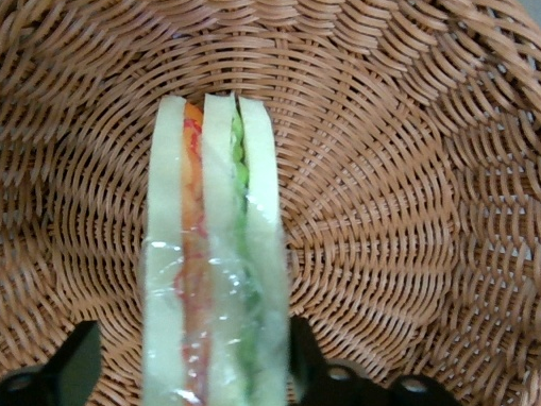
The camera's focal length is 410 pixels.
Q1. Can you estimate how far the point at (499, 23) is from the sandwich at (213, 284)? (Unit: centimetres)
A1. Around 13.8 cm.

Q2. Next, the distance between the point at (423, 11) and the point at (328, 83). (Unit: centimetres)
A2. Around 5.1 cm.

Q3. distance from camera to the sandwich at (213, 284)? (Unit: centimetres)
A3. Around 14.9 cm.

Q4. What distance separates the point at (423, 11) from the camera? (Unit: centimetres)
A4. Around 15.3 cm.

Q5. Given the point at (190, 49) and the point at (84, 289), return the one farther from the camera.
A5. The point at (84, 289).

Q6. Estimate how far the point at (84, 289) lies from the point at (44, 323) in the physical scene. (Unit: centimetres)
A6. Around 2.7 cm.

